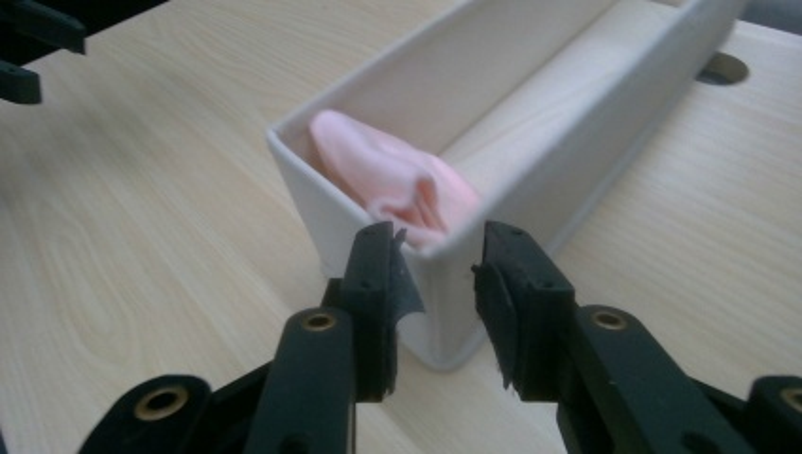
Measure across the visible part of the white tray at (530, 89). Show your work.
Actual size ≈ 15.0 cm
Opposite edges: (408, 37), (600, 194)
Size in pixels = √((600 - 408)² + (194 - 37)²) = 248 px
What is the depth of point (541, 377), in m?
0.074
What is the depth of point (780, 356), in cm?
19.9
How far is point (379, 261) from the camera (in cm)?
8.2
